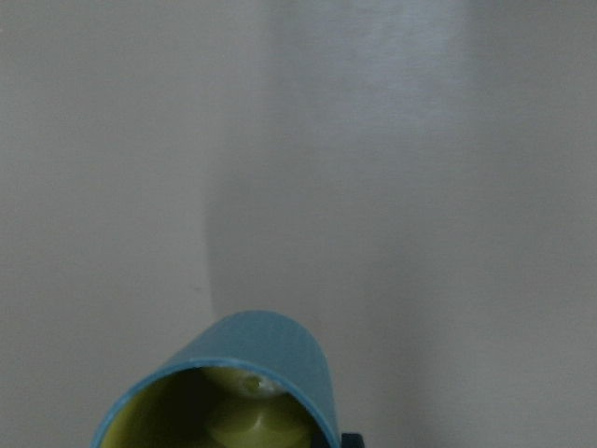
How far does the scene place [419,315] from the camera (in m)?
0.271

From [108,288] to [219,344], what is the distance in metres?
0.181

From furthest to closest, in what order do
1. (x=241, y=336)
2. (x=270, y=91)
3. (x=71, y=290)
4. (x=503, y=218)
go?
(x=71, y=290) > (x=270, y=91) > (x=503, y=218) > (x=241, y=336)

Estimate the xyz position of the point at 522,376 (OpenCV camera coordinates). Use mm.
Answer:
(133, 92, 257)

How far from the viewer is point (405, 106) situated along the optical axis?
0.922ft

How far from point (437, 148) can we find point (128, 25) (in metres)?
0.246

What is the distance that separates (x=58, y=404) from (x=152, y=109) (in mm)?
231

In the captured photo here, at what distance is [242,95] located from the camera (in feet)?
1.002

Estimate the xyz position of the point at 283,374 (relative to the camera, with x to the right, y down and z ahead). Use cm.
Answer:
(-0.6, 5.6, 15.9)

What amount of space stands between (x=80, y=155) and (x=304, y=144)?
0.564 feet

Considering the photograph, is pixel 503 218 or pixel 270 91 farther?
pixel 270 91

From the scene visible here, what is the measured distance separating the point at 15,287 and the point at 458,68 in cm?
36.0

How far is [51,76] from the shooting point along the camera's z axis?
33.1 centimetres

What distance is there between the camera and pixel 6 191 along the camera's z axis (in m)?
0.332

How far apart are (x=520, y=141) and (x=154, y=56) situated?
26.1 cm

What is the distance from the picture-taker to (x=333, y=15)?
0.968ft

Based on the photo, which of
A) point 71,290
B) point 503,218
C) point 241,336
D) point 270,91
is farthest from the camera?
point 71,290

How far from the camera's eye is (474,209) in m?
0.268

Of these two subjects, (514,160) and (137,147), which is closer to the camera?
(514,160)

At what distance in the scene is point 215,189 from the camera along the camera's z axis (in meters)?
0.305

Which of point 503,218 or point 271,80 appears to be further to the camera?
point 271,80

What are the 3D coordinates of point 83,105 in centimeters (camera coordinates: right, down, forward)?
(-16.5, -9.0, 32.8)

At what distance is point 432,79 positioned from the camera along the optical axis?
10.96 inches
